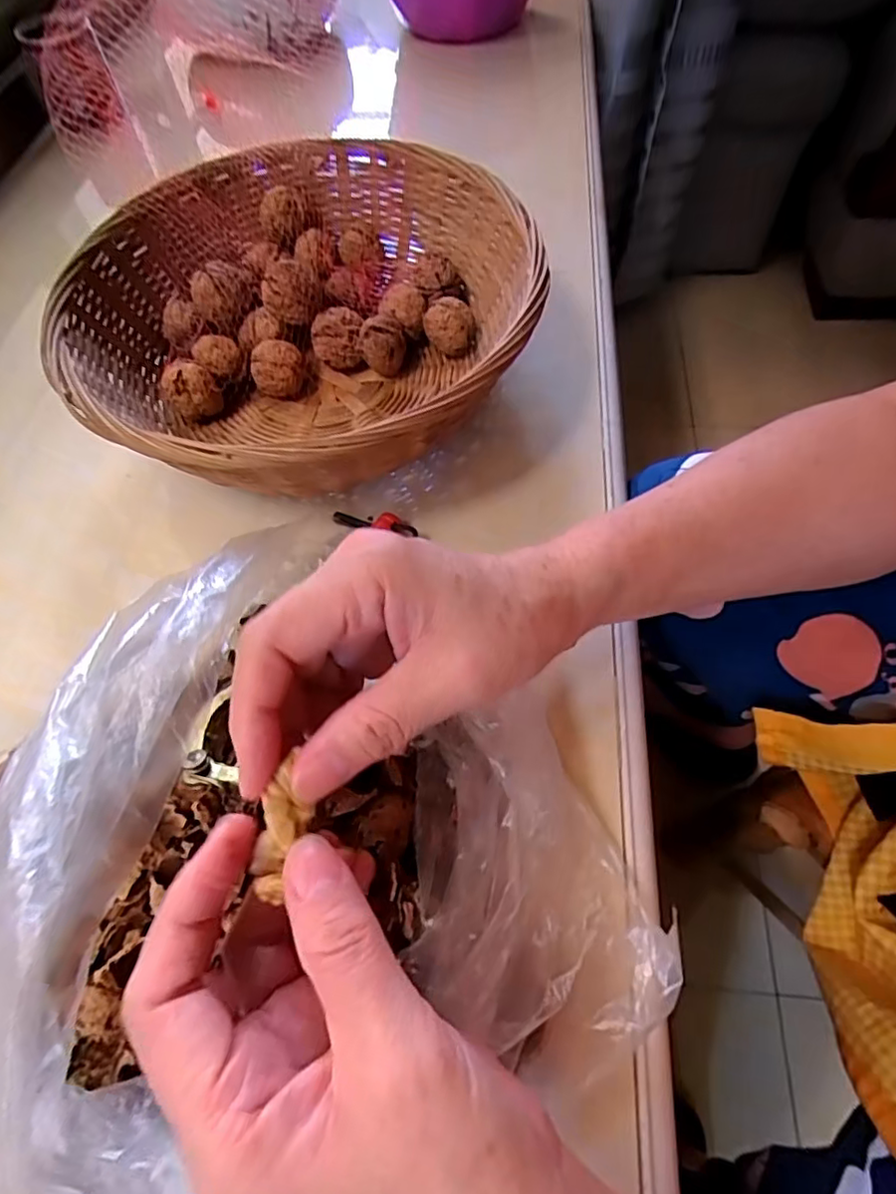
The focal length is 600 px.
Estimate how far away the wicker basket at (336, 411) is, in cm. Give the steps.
Edges: (42, 314), (543, 314)
True span ≈ 29.7 cm
Span in pixels = 543 - 42 = 501 px
Distance from the camera = focal length · true span / span in pixels = 600 · 29.7 / 501 = 35.6 cm
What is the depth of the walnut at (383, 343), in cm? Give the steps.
Edges: (383, 316), (383, 377)
True span ≈ 3.7 cm
Span in pixels = 377 - 316 = 61 px
Distance from the camera = focal length · true span / span in pixels = 600 · 3.7 / 61 = 36.4 cm
